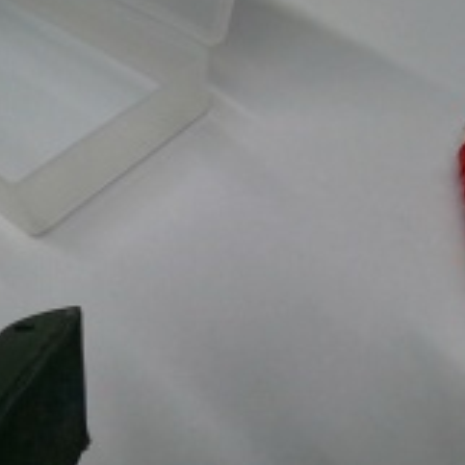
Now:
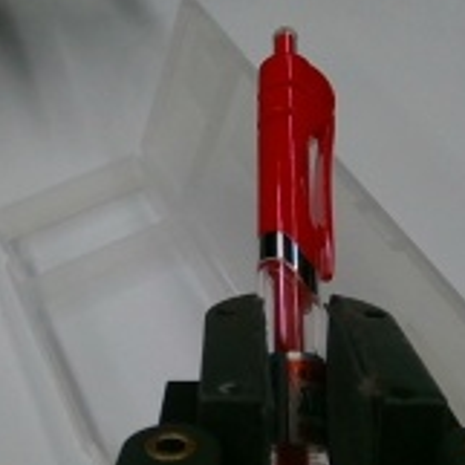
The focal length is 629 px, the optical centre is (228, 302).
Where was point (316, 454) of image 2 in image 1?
on the gripper
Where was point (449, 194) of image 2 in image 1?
out of view
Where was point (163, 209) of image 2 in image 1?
out of view
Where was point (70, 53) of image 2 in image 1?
out of view
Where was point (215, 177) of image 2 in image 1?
out of view
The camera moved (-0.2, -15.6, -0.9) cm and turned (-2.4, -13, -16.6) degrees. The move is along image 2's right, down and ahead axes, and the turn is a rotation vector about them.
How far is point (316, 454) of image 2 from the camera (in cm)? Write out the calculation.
In image 1: it moves with the camera, so can't triangulate
Estimated depth: about 8.2 cm
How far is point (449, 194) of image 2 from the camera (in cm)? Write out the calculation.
In image 1: out of view, so can't triangulate
Estimated depth: about 27.9 cm
